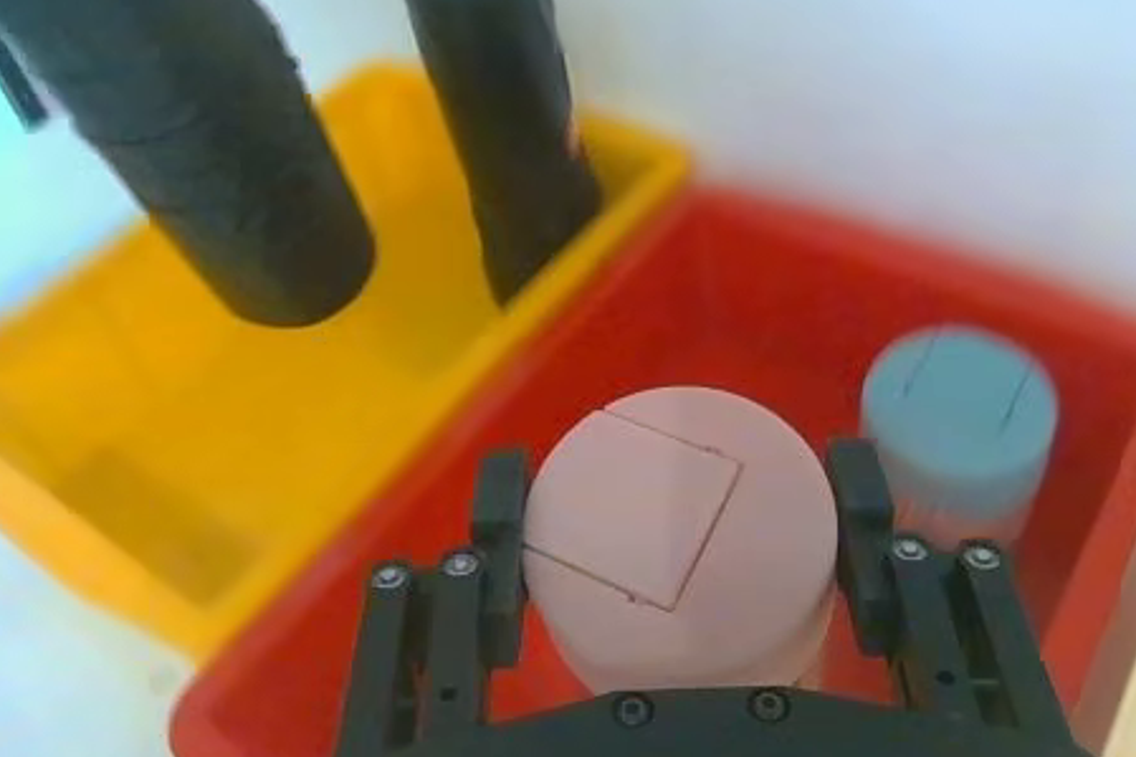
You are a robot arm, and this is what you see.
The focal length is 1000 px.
Do you know how wide the grey-blue jar seen at (960, 408) is? -> 5.1 centimetres.
I'm trying to tell which is farther from the camera, the grey-blue jar seen at (960, 408) or the pale pink jar seen at (671, 538). -> The grey-blue jar.
